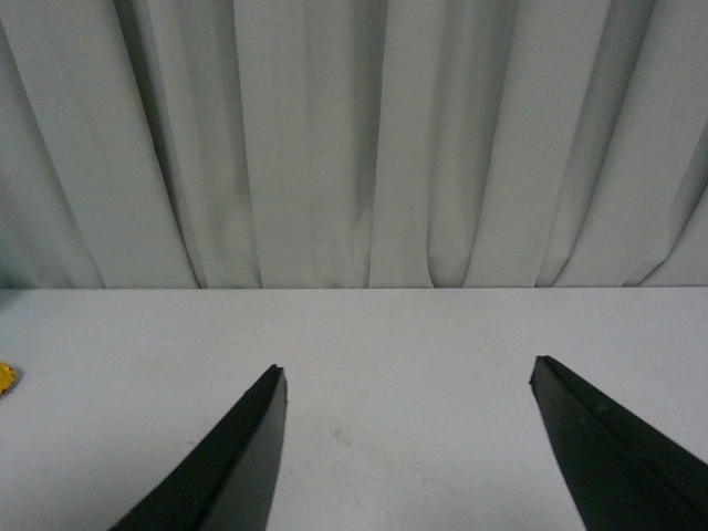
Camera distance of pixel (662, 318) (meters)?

~0.542 m

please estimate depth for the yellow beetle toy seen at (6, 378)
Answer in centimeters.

~45.1 cm

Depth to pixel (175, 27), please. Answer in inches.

~16.1 in

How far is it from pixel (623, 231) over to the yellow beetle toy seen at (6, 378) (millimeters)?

~711 mm

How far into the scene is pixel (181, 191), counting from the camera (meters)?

~0.525 m

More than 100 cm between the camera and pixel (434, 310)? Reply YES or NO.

NO

